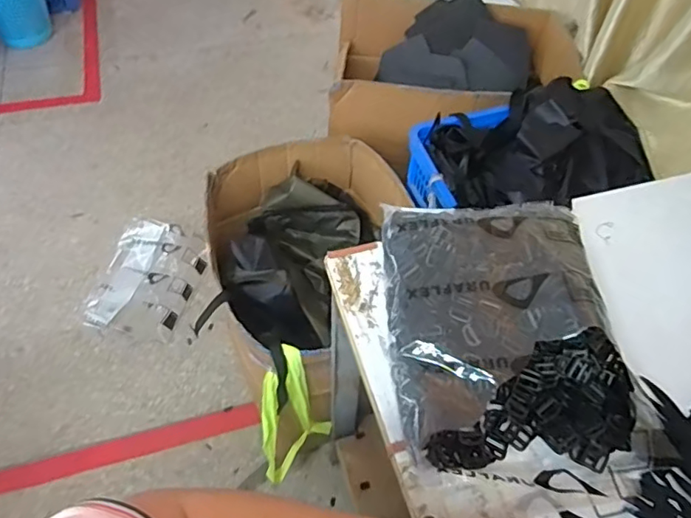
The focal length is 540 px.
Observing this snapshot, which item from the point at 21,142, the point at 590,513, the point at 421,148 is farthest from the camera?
the point at 21,142

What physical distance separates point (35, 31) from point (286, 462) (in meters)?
1.974

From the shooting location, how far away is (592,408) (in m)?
0.579

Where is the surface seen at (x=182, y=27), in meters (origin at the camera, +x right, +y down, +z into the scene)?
(-0.684, -0.976, 2.284)

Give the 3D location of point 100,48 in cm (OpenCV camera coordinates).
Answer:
(-97.0, -83.5, 215.3)

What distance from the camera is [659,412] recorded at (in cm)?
57.3

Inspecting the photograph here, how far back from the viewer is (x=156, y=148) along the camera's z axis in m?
1.850

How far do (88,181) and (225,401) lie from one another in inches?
33.89

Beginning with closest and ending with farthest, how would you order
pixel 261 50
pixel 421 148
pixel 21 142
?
pixel 421 148 → pixel 21 142 → pixel 261 50

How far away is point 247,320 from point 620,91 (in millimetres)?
933

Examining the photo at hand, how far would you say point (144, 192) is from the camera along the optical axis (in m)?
1.716

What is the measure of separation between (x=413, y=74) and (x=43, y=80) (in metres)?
1.441

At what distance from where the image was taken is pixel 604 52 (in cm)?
117.2

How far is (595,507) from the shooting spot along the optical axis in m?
0.529

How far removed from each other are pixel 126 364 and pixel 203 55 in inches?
53.18

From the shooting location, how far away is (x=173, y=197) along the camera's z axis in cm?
172.5

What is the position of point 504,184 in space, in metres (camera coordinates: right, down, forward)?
(0.300, -0.141, 1.010)

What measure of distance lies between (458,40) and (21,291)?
53.60 inches

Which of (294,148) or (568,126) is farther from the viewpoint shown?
(294,148)

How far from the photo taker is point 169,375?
137.6 cm

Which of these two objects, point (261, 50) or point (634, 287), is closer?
point (634, 287)

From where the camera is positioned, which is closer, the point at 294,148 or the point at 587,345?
the point at 587,345

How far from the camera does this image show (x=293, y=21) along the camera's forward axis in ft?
7.608
